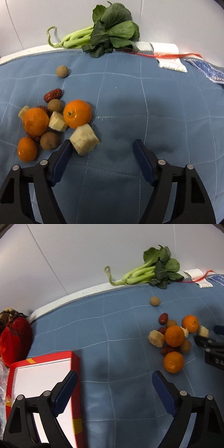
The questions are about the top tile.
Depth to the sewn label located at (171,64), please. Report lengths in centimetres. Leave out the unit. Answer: 18.0
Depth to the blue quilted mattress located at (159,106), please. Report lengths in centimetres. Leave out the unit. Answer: 13.9
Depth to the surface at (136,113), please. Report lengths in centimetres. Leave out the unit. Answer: 13.5
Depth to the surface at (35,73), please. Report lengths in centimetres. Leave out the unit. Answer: 17.5
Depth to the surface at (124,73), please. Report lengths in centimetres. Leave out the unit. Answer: 16.9
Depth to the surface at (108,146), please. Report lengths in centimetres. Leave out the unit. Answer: 11.6
